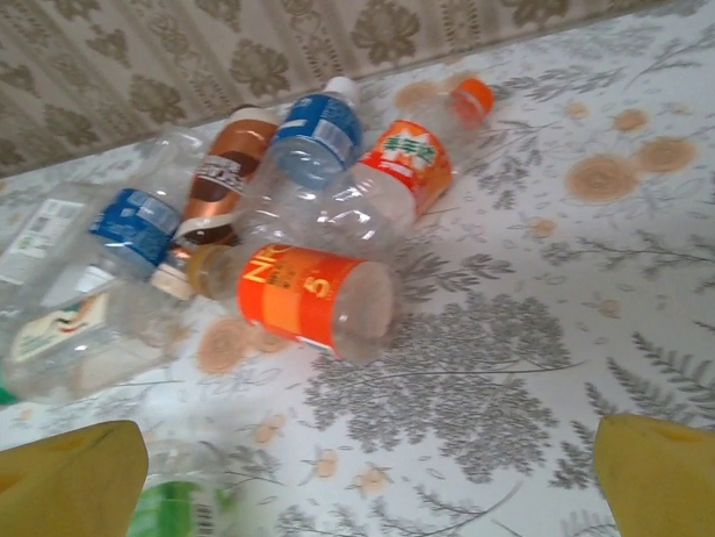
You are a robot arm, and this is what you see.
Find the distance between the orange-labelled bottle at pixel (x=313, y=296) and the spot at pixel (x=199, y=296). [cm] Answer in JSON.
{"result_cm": 15.9}
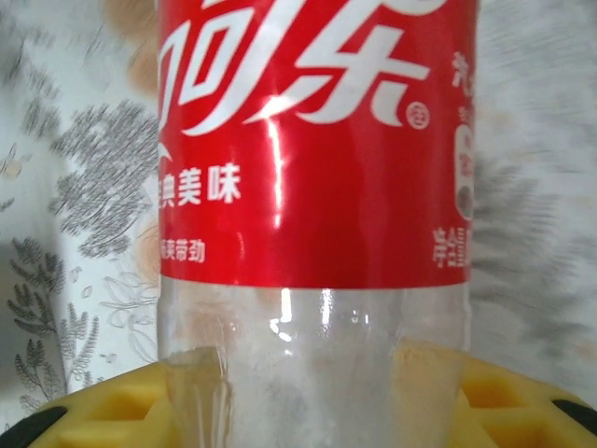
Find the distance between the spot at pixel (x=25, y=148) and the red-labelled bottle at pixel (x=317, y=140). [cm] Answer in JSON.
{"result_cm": 19.5}
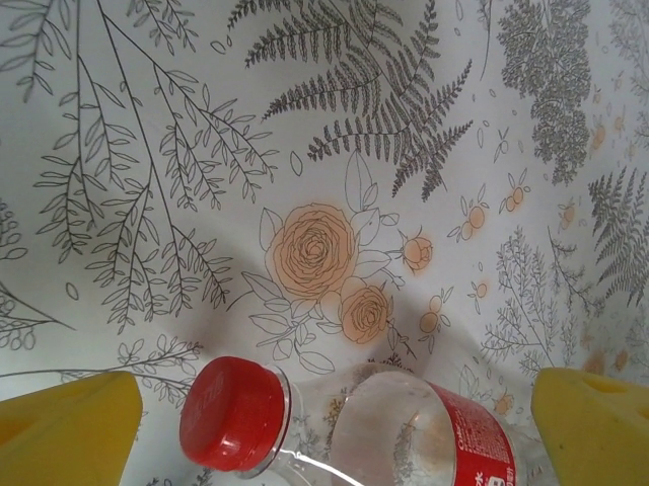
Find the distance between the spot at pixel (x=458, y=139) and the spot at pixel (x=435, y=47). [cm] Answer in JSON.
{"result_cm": 4.4}
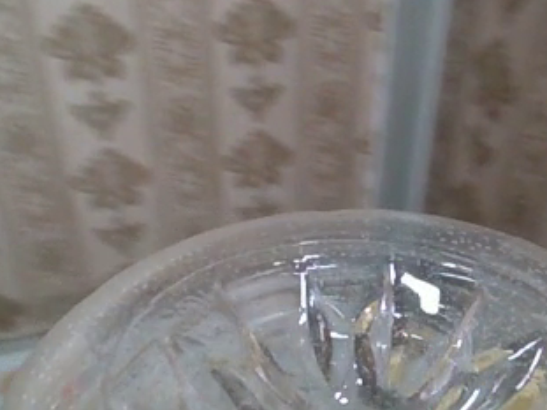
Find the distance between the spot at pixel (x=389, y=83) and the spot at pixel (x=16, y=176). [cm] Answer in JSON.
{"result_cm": 35.8}
